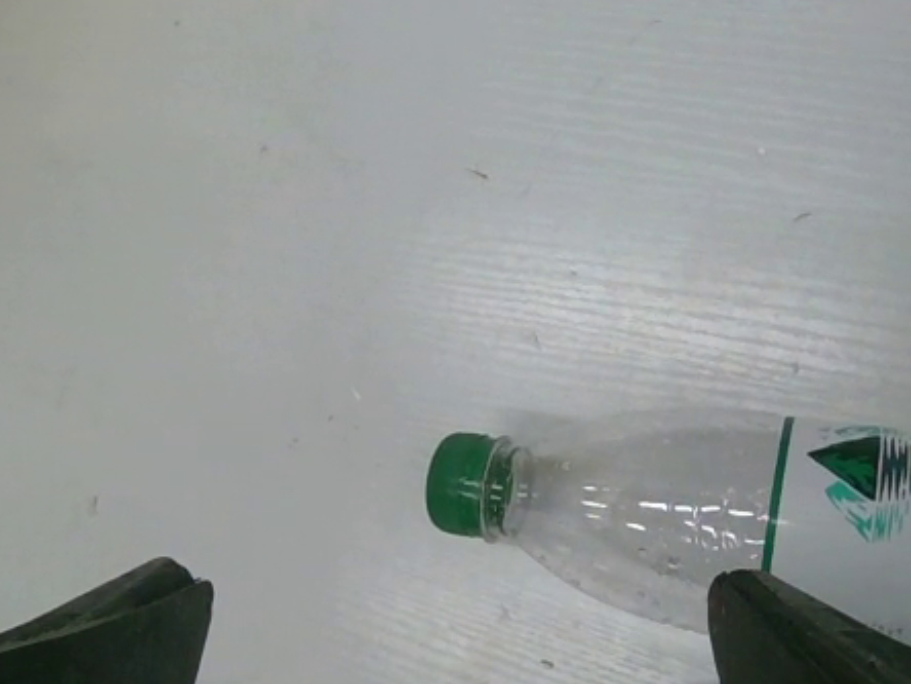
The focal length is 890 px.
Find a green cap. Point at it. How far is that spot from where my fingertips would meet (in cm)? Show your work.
Where the fingertips would meet: at (454, 584), depth ≈ 14.9 cm
Green cap: at (466, 469), depth ≈ 26.4 cm
Forward = object depth - fingertip depth = 26.4 - 14.9 = 11.5 cm
Right of the fingertips ≈ 0.2 cm
Down from the fingertips ≈ -2.0 cm
Total distance = √(forward² + right² + down²) = √(11.5² + 0.2² + (-2.0)²) = 11.7 cm
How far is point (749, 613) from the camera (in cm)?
13.0
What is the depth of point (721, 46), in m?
0.276
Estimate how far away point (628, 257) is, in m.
0.288
